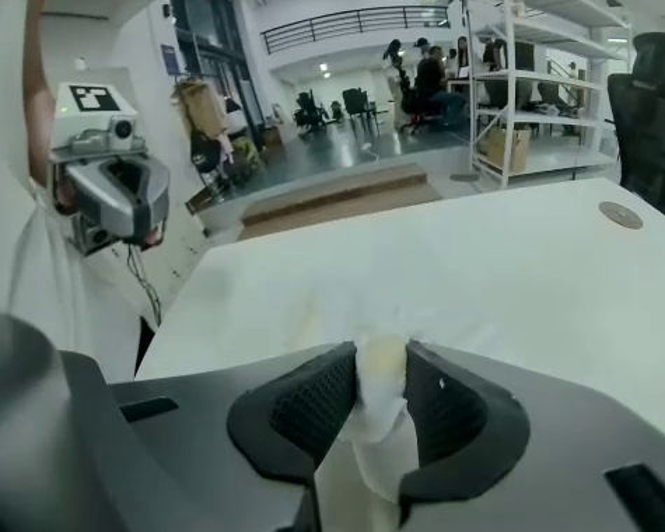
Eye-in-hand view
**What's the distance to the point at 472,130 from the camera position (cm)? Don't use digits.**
one hundred fifty-nine centimetres

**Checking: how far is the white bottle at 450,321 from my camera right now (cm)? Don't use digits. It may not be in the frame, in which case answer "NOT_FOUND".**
NOT_FOUND

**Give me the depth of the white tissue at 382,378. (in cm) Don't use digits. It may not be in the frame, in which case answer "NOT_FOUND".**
ten centimetres

